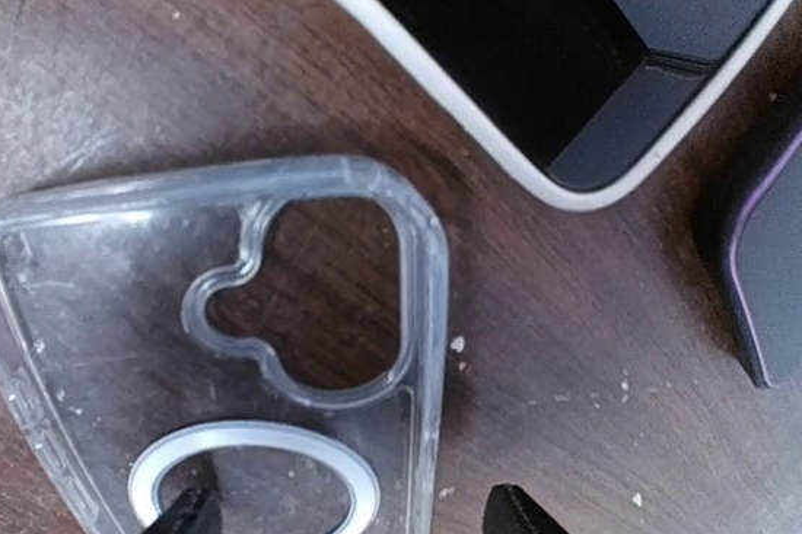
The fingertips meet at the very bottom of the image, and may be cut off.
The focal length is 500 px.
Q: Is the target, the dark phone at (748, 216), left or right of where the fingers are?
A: Right, that's it.
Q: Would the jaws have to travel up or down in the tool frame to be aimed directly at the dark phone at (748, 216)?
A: It's up.
